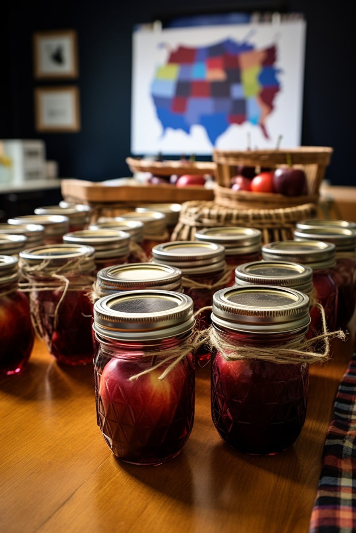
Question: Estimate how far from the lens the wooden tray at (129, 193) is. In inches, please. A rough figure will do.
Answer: About 49 inches from the camera.

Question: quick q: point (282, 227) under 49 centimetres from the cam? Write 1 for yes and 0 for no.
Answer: 0

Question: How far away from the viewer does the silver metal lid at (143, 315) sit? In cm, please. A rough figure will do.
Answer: Approximately 63 centimetres.

